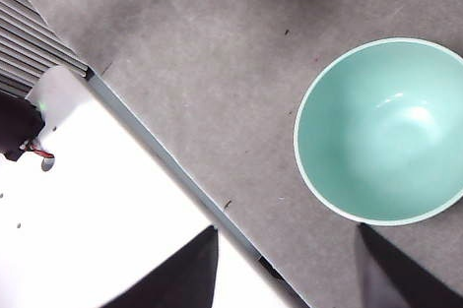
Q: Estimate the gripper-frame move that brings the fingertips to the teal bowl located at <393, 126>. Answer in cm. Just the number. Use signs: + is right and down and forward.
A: (+7.9, +4.0, +19.8)
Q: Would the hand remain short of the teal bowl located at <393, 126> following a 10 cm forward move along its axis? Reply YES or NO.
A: YES
